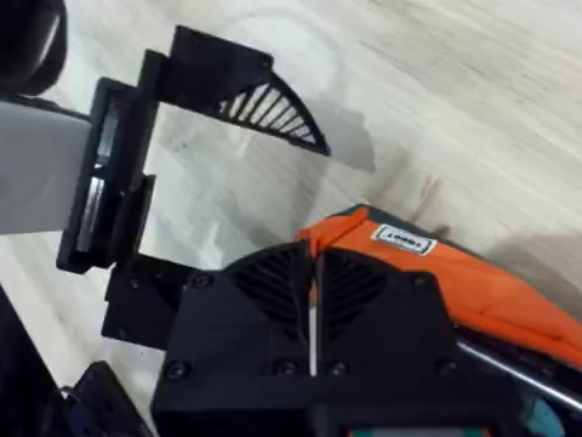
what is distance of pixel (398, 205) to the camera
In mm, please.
approx. 325 mm
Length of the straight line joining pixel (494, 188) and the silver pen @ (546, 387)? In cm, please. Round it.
approx. 13 cm
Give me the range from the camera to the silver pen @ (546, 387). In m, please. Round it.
approx. 0.22 m
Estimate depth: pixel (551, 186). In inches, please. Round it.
approx. 11 in
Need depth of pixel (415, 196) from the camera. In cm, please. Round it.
approx. 32 cm
